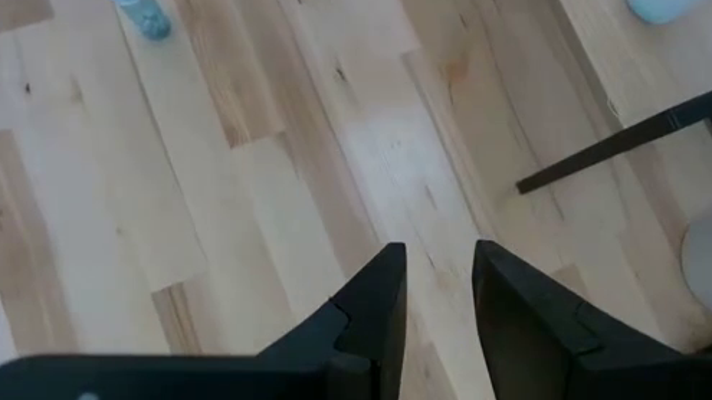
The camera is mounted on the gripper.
Need depth of the spot at (348, 189) from the camera. Answer in a sentence. -> It's about 14.4 inches away.
Camera-to-spot at (102, 199) range? Tell me briefly. -> Estimated at 14.0 inches.
What depth would a depth sensor at the camera report for the spot at (666, 220)? Tell me briefly. -> Maybe 14.5 inches.
How distant is the spot at (261, 144) from the spot at (348, 189)? Tell me briefly. -> Looks like 3.0 inches.
